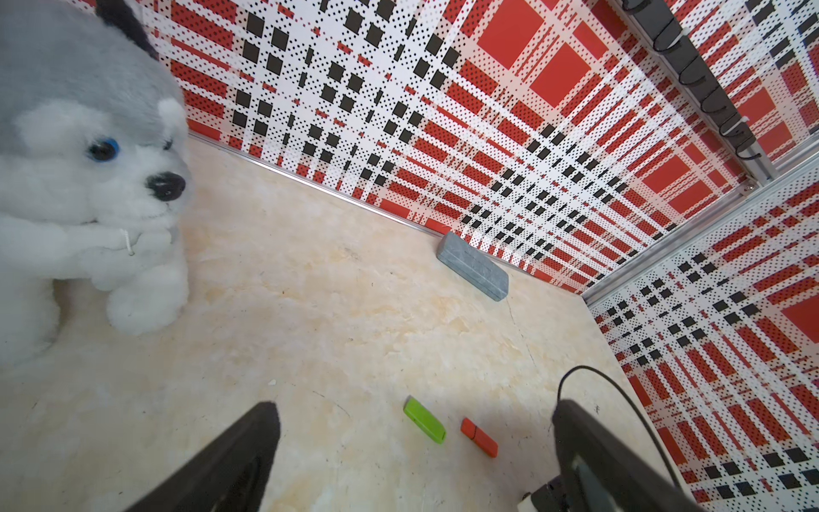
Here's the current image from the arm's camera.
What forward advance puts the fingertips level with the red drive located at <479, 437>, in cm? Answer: Roughly 16.9 cm.
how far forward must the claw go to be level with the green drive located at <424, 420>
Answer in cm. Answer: Roughly 16.1 cm.
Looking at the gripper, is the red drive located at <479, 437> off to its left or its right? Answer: Right.
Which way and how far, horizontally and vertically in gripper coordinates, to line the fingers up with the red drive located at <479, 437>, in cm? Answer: Right 8.4 cm, down 27.9 cm.
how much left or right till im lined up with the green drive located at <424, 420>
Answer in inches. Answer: Right 0.5 in.
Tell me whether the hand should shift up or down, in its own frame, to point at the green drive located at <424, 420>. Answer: Down.
